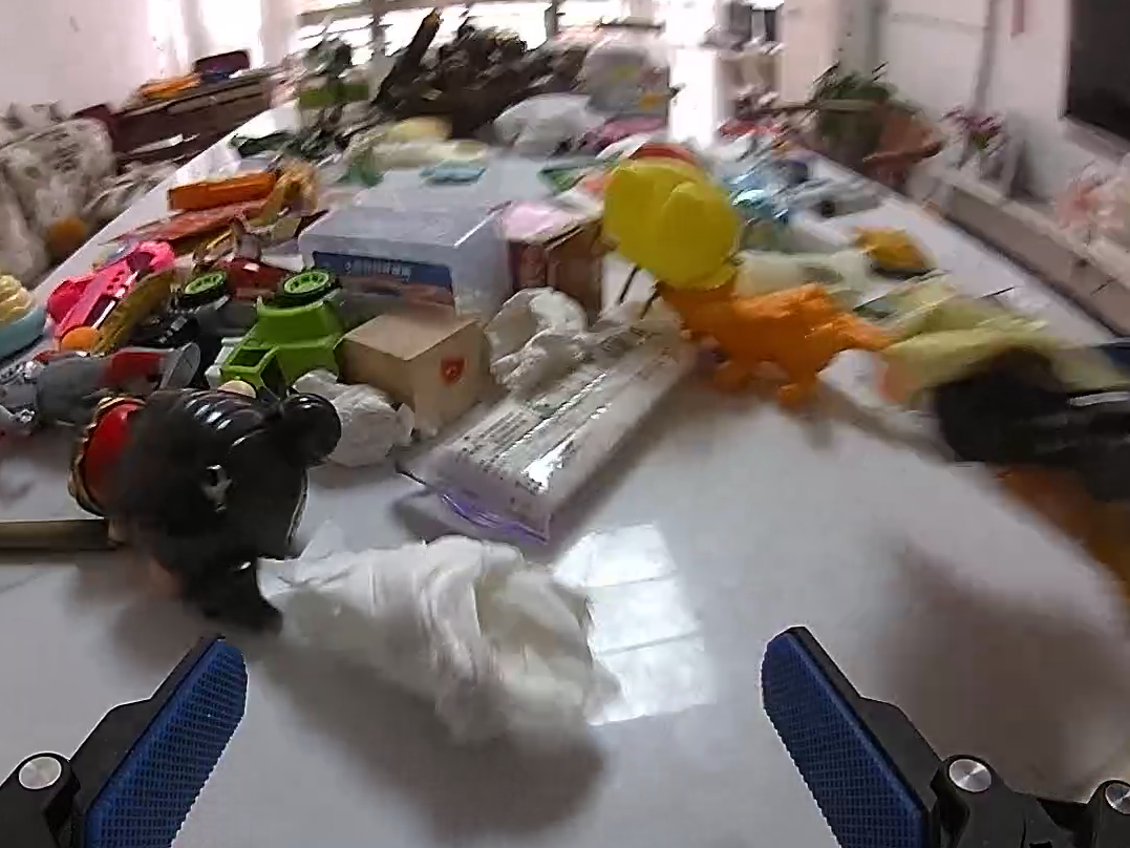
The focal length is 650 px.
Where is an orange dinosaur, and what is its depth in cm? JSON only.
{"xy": [796, 332], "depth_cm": 22.2}
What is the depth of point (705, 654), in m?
0.149
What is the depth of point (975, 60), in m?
1.932
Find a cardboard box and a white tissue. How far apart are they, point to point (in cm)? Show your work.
Cardboard box: at (424, 356), depth ≈ 21.0 cm
White tissue: at (470, 626), depth ≈ 12.4 cm
Offset across the image ≈ 7.0 cm
Depth offset = 21.0 - 12.4 = 8.6 cm
Distance = sqrt(offset across the image^2 + depth offset^2) = sqrt(7.0^2 + 8.6^2) = 11.1 cm
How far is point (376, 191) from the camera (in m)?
0.503
